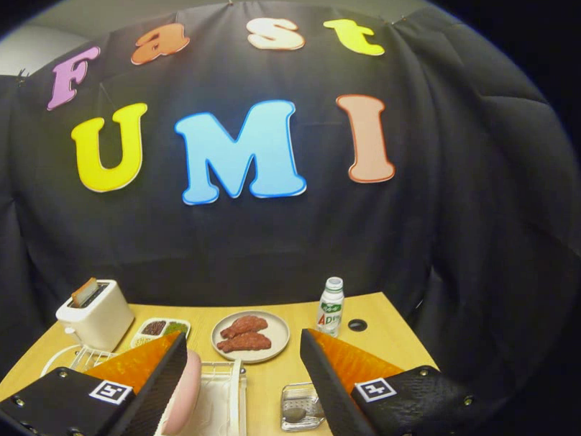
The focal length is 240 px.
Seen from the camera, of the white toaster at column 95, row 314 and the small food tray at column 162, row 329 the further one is the small food tray.
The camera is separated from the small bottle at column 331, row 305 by 18in.
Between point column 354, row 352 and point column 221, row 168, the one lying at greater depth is point column 221, row 168.
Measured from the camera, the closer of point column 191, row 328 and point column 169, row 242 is point column 191, row 328.
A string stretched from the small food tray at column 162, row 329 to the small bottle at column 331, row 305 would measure 18in.
